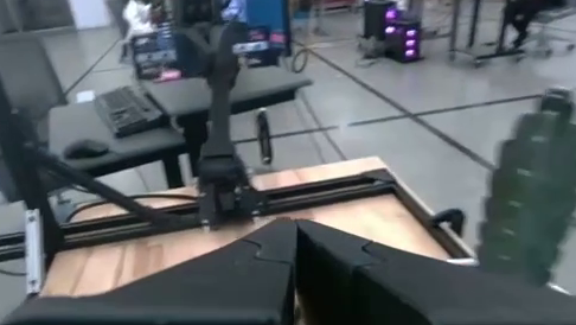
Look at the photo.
distance from camera to point (525, 107)? No need to be exact. -> 3.7 metres.
How far away does point (570, 235) sit from the point where this was shot? No need to be exact. -> 2.1 metres.
Quick check: how far is point (76, 159) from point (357, 58)? No need to be exact. -> 4.9 metres.
Could you check if point (7, 18) is closer to the camera than 2.1 metres? Return a boolean. -> False
How distant is point (149, 231) from point (570, 235)? No need to be exact. -> 2.2 metres.
